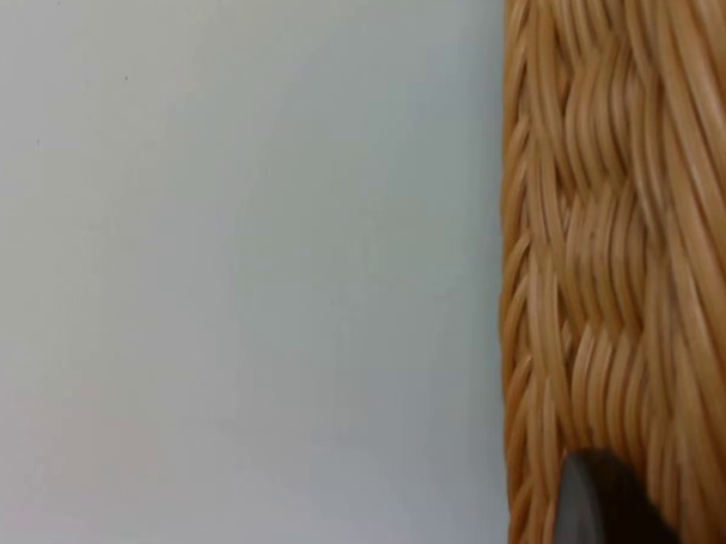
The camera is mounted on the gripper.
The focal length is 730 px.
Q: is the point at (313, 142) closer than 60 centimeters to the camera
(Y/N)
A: Y.
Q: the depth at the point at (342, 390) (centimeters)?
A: 27.1 centimeters.
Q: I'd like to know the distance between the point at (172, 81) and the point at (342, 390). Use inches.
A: 4.8 inches.
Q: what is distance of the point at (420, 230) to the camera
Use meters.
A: 0.295 meters.
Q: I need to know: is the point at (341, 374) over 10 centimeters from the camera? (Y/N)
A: Y.
